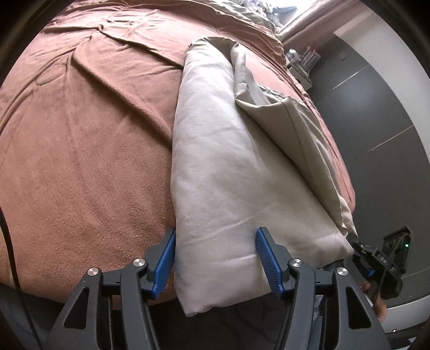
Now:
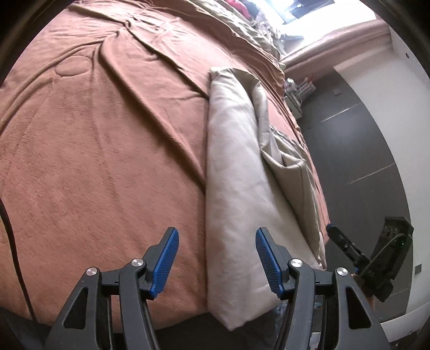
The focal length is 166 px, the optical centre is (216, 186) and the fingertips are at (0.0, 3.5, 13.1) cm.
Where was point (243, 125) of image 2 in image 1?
[211, 78]
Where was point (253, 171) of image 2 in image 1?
[219, 116]
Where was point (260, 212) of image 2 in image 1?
[234, 163]
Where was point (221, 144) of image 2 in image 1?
[184, 99]
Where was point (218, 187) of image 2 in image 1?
[177, 138]
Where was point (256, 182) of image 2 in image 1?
[224, 127]
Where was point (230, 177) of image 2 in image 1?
[188, 124]
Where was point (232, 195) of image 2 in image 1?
[187, 142]
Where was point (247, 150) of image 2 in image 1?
[212, 98]
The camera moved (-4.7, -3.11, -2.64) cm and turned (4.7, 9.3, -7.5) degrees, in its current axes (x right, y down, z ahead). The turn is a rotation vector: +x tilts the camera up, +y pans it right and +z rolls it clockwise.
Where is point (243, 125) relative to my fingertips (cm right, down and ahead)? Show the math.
Match in image 1: (211, 78)
Lens distortion: noticeable, but triangulation still works here
Without the rotation = (211, 78) rotated by (-4.7, -9.3, 7.5) degrees = (198, 94)
Parallax in x = 198 - 243 = -45 px
Pixels from centre = 198 - 216 = -18 px
Depth = (focal length * move right - pixels from centre * move ahead) / parallax = (166 * (-4.7) - (-18) * (-2.64)) / (-45) = (-780.2 - 47.52) / (-45) = -827.72 / (-45) = 18.4 cm
Right of the camera ≈ 3.1 cm
Down from the camera ≈ -7.2 cm
Offset = (right, down, depth) - fingertips = (3.1, -7.2, 18.4) - (0.0, 3.5, 13.1) = (3.1, -10.7, 5.3) cm
If I closed now, would that point be between the fingertips? no
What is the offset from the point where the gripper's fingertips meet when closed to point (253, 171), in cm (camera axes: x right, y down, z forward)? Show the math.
Match in image 1: (219, 116)
Lens distortion: small
Without the rotation = (219, 116) rotated by (-4.7, -9.3, 7.5) degrees = (200, 130)
Parallax in x = 200 - 253 = -53 px
Pixels from centre = 200 - 216 = -16 px
Depth = (focal length * move right - pixels from centre * move ahead) / parallax = (166 * (-4.7) - (-16) * (-2.64)) / (-53) = (-780.2 - 42.24) / (-53) = -822.44 / (-53) = 15.5 cm
Right of the camera = (x - centre x) * depth / focal length = (253 - 216) * 15.5 / 166 = 3.5 cm
Down from the camera = (y - centre y) * depth / focal length = (171 - 186) * 15.5 / 166 = -1.4 cm
Offset = (right, down, depth) - fingertips = (3.5, -1.4, 15.5) - (0.0, 3.5, 13.1) = (3.5, -4.9, 2.4) cm
If I closed now, would that point be between the fingertips? no
